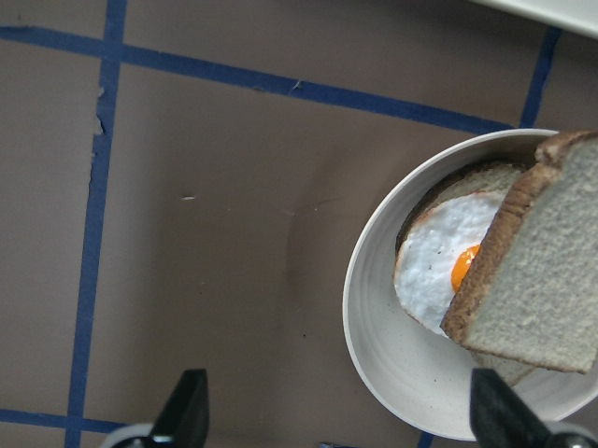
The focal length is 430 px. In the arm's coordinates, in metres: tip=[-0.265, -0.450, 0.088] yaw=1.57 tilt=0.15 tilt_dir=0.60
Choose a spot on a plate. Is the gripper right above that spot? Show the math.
Plate: at (416, 371)
Spot straight below the gripper: (306, 275)
Offset right in the image ≈ 0.070 m
Offset up in the image ≈ -0.068 m
Image right, in the arm's axes = (cos(yaw), sin(yaw)) = (cos(1.57), sin(1.57)) = (0.001, 1.000)
Image up, in the arm's axes = (-sin(yaw), cos(yaw)) = (-1.000, 0.001)
Move = offset right × image right + offset up × image up = 0.070 × (0.001, 1.000) + (-0.068) × (-1.000, 0.001) = (0.068, 0.070) m
Target = tip + move = (-0.265, -0.450) + (0.068, 0.070) = (-0.197, -0.380) m
Distance to move = √(0.068² + 0.070²) = 0.098 m
Lined up (within 0.02 m)? 0.098 ≥ 0.02, so no
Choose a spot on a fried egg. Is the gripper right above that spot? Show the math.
Fried egg: at (439, 247)
Spot straight below the gripper: (306, 275)
Offset right in the image ≈ 0.074 m
Offset up in the image ≈ 0.022 m
Image right, in the arm's axes = (cos(yaw), sin(yaw)) = (cos(1.57), sin(1.57)) = (0.001, 1.000)
Image up, in the arm's axes = (-sin(yaw), cos(yaw)) = (-1.000, 0.001)
Move = offset right × image right + offset up × image up = 0.074 × (0.001, 1.000) + 0.022 × (-1.000, 0.001) = (-0.022, 0.074) m
Target = tip + move = (-0.265, -0.450) + (-0.022, 0.074) = (-0.287, -0.376) m
Distance to move = √((-0.022)² + 0.074²) = 0.077 m
Lined up (within 0.02 m)? 0.077 ≥ 0.02, so no
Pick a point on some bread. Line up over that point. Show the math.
Bread: at (524, 307)
Spot straight below the gripper: (306, 275)
Offset right in the image ≈ 0.115 m
Offset up in the image ≈ -0.008 m
Image right, in the arm's axes = (cos(yaw), sin(yaw)) = (cos(1.57), sin(1.57)) = (0.001, 1.000)
Image up, in the arm's axes = (-sin(yaw), cos(yaw)) = (-1.000, 0.001)
Move = offset right × image right + offset up × image up = 0.115 × (0.001, 1.000) + (-0.008) × (-1.000, 0.001) = (0.008, 0.115) m
Target = tip + move = (-0.265, -0.450) + (0.008, 0.115) = (-0.257, -0.335) m
Distance to move = √(0.008² + 0.115²) = 0.115 m
Lined up to begin with (within 0.02 m)? 0.115 ≥ 0.02, so no
